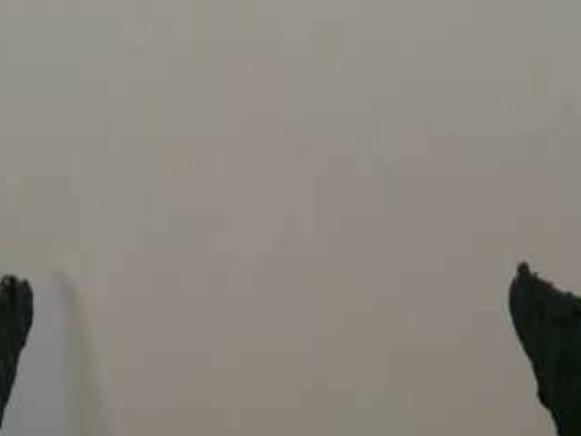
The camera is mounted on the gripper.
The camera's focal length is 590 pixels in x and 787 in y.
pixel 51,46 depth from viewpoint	47.9 in.
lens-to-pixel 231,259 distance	42.7 in.
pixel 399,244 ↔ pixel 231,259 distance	12.1 in.
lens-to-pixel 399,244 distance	37.9 in.
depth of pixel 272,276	41.4 in.
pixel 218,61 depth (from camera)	41.9 in.
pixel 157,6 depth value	43.6 in.
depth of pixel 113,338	47.4 in.
